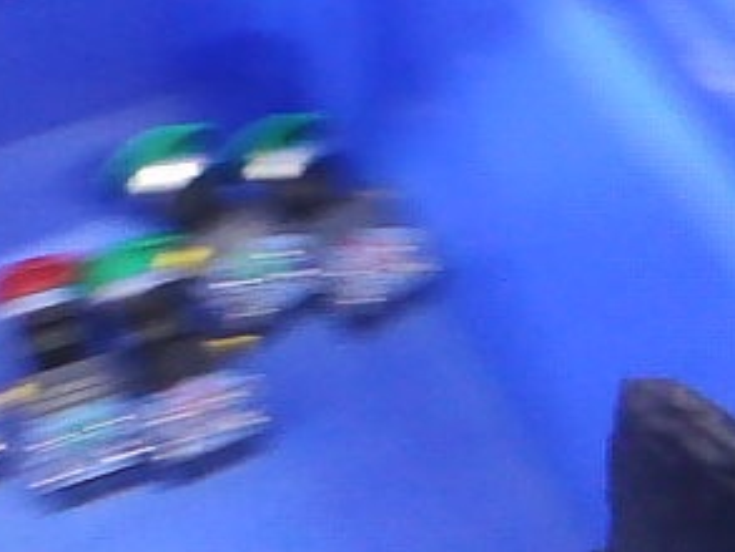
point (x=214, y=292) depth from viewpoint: 41.3 centimetres
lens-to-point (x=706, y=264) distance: 30.0 centimetres
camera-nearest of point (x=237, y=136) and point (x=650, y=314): point (x=650, y=314)
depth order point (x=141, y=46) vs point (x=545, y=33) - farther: point (x=141, y=46)
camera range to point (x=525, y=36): 32.7 centimetres
